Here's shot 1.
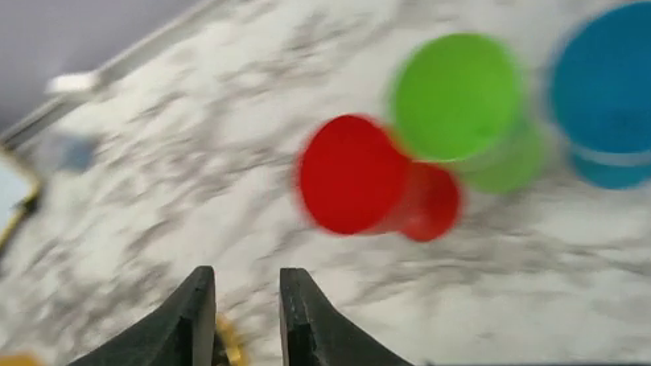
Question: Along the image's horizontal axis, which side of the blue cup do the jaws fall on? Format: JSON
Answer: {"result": "left"}

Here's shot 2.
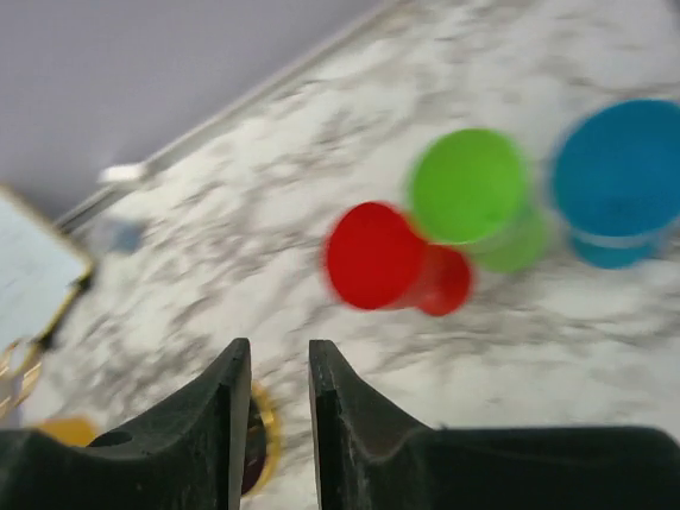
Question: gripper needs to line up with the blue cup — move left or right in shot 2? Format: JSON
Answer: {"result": "right"}

